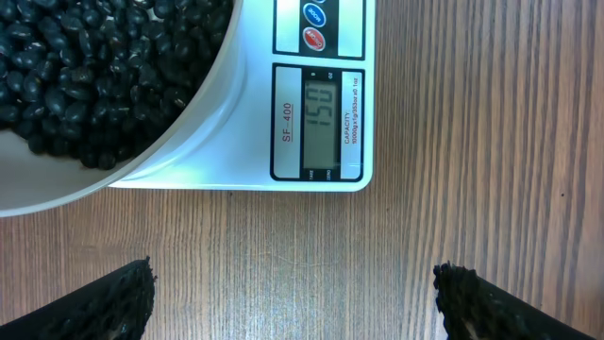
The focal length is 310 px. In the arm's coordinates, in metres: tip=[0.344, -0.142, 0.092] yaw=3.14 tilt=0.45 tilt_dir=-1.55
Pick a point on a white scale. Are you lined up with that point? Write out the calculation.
White scale: pixel (290, 144)
Where the gripper would land: (303, 221)
Error right in the picture ≈ -0.008 m
Error up in the picture ≈ 0.048 m
Picture right, in the arm's axes = (cos(yaw), sin(yaw)) = (cos(3.14), sin(3.14)) = (-1.000, 0.002)
Picture up, in the arm's axes = (-sin(yaw), cos(yaw)) = (-0.002, -1.000)
Move = error right × picture right + error up × picture up = -0.008 × (-1.000, 0.002) + 0.048 × (-0.002, -1.000) = (0.008, -0.048) m
Goal = tip + move = (0.344, -0.142) + (0.008, -0.048) = (0.352, -0.190) m
Length of the move = √(0.008² + (-0.048)²) = 0.049 m
Lined up (within 0.02 m)? 0.049 ≥ 0.02, so no
